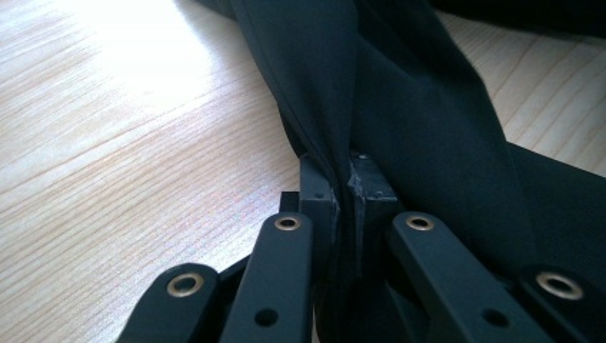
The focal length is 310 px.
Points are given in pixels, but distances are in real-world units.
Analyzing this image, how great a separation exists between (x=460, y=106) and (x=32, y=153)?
16.8 centimetres

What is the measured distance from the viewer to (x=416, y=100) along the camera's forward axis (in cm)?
10.6

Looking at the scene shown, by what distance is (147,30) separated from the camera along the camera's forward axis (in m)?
0.158

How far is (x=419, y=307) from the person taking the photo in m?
0.063

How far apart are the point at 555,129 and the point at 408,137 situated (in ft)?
0.261

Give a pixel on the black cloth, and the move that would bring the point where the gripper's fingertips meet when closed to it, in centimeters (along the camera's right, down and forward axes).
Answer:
(399, 107), offset (2.3, -2.4, -0.7)

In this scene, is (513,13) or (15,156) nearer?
(15,156)

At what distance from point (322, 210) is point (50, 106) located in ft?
0.441

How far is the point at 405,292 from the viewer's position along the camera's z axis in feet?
0.221

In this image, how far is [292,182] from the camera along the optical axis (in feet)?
0.388

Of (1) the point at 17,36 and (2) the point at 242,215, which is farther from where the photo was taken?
(1) the point at 17,36

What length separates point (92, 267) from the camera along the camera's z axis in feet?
0.338

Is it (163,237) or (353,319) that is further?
(163,237)

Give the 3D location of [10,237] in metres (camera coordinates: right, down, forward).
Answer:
(-0.102, 0.023, 0.107)

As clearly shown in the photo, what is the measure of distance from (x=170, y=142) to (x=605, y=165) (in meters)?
0.174

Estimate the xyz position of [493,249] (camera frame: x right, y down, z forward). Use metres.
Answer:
(0.053, 0.021, 0.085)

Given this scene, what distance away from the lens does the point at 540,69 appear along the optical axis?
0.147m

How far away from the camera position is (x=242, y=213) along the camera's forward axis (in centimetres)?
11.2
